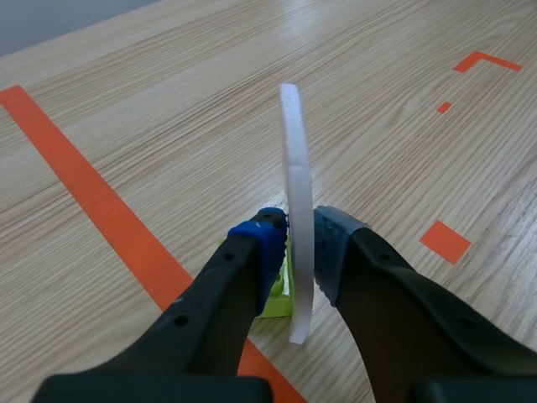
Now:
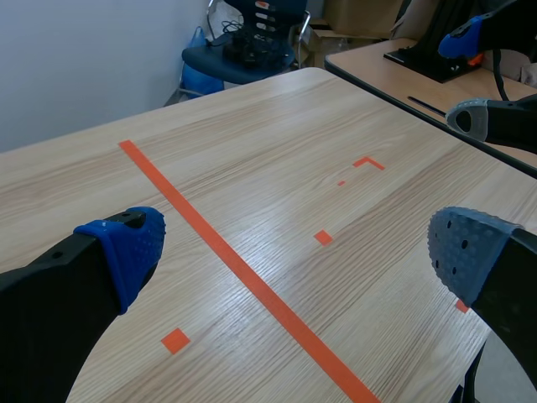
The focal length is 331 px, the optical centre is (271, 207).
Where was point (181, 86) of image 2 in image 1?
hidden
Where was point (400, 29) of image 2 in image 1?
out of view
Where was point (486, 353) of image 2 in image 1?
out of view
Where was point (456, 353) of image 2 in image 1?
out of view
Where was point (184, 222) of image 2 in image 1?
[103, 244]
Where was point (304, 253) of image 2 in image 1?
hidden
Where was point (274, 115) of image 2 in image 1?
[288, 9]
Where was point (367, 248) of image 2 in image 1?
out of view
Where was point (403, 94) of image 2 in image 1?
out of view
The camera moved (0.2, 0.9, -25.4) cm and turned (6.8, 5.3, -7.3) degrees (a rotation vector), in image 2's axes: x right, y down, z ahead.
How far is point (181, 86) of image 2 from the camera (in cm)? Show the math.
Match in image 1: hidden, so can't triangulate
Depth ≈ 176.3 cm
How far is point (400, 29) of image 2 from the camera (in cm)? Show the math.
Match in image 1: out of view, so can't triangulate
Depth ≈ 116.7 cm
